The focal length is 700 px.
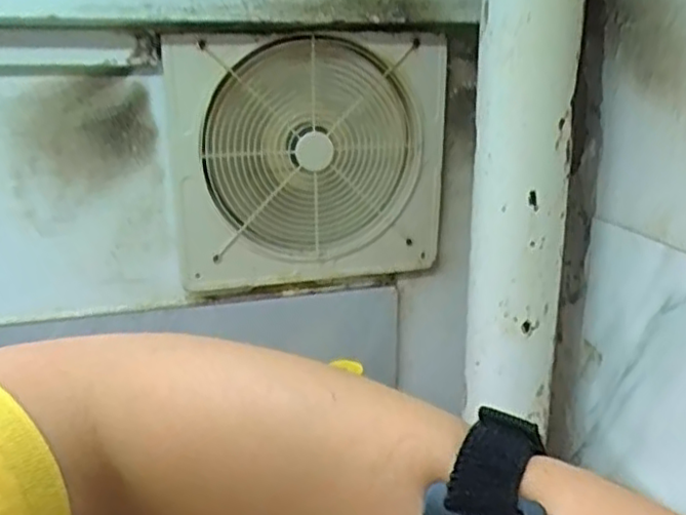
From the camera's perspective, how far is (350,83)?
924 mm

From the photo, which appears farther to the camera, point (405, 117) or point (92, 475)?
point (405, 117)

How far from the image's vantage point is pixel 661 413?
0.81 metres

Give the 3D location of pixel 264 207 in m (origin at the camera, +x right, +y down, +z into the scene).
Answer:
(-0.107, -0.067, 0.947)

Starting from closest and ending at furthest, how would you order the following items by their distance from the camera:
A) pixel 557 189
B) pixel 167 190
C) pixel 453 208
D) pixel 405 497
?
pixel 405 497 < pixel 557 189 < pixel 167 190 < pixel 453 208

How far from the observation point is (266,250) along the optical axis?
96.8 cm

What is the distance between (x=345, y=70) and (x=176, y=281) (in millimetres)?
362

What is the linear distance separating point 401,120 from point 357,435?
79.1 cm

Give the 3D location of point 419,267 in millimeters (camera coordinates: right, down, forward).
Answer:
(115, 15, 1047)

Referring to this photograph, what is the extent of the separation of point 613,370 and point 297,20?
1.940ft

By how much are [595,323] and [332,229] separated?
370mm

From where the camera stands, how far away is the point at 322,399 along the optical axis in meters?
0.23

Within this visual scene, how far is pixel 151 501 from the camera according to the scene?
0.754 ft

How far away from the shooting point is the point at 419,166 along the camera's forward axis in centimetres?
98.0

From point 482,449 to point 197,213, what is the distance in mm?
741

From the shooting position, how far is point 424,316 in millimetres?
1064

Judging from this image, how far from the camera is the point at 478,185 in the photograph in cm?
83.0

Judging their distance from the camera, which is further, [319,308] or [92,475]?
[319,308]

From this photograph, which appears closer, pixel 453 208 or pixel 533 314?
pixel 533 314

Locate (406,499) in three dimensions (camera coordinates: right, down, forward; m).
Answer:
(0.019, 0.073, 0.213)

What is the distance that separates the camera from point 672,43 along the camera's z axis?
0.75 meters

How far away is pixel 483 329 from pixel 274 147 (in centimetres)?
36.3

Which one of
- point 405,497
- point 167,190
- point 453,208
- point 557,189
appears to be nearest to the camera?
point 405,497
